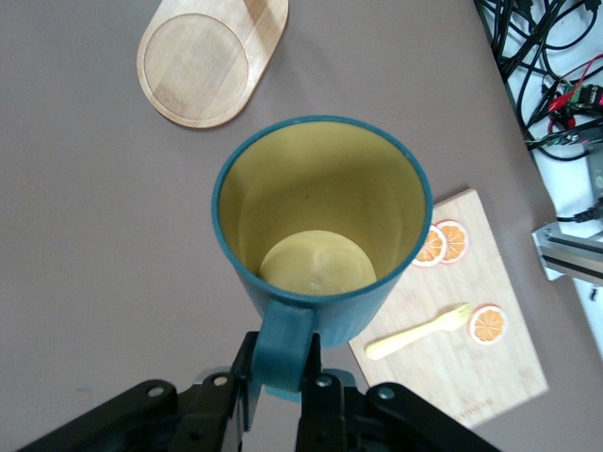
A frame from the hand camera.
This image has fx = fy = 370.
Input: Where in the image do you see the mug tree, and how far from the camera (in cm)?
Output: I'd need a view that shows the mug tree, and this one doesn't.
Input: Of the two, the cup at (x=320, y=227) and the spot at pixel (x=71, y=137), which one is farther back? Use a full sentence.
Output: As for the cup at (x=320, y=227) and the spot at pixel (x=71, y=137), the farther away is the spot at pixel (x=71, y=137).
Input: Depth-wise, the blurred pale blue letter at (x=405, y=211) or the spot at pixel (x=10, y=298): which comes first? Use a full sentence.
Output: I don't see any blurred pale blue letter in this image.
